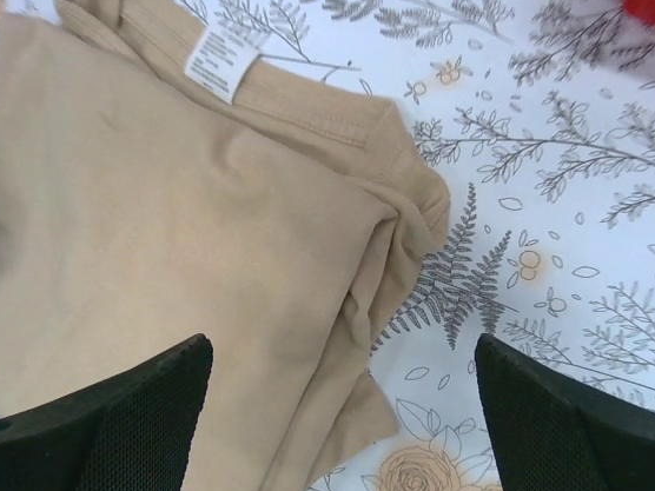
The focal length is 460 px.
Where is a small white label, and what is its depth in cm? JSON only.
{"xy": [218, 62], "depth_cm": 23.0}
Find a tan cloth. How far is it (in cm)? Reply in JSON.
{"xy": [147, 214], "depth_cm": 22.3}
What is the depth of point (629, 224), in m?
0.20
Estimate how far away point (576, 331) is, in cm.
20.9
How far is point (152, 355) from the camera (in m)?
0.23
